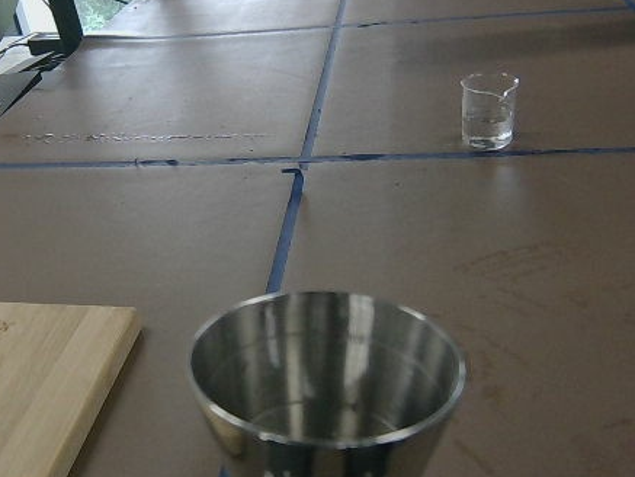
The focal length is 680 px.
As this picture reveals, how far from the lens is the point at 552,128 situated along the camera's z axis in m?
0.664

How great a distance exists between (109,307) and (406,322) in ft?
0.994

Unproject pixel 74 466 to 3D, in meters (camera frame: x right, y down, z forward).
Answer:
(-0.137, 0.128, 0.376)

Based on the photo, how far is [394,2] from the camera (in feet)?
3.455

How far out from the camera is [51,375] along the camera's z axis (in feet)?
1.348

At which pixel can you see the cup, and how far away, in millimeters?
(488, 108), 624 millimeters

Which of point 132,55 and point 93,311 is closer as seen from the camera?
point 93,311

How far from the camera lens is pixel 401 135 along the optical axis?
2.233 ft

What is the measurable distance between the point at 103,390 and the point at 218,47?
25.85 inches

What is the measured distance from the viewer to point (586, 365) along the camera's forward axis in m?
0.415

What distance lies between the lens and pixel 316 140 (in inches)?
27.06

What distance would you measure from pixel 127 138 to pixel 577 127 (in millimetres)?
461

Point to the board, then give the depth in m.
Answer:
[19,403], 0.393 m

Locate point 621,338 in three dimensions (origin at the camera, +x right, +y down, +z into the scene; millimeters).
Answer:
(185, 61, 431)

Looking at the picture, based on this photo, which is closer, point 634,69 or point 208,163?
point 208,163

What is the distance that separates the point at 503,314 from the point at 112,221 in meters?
0.337

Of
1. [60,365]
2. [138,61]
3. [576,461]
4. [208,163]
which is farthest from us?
[138,61]

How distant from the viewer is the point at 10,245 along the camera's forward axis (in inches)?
22.44

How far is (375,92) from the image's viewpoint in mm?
774
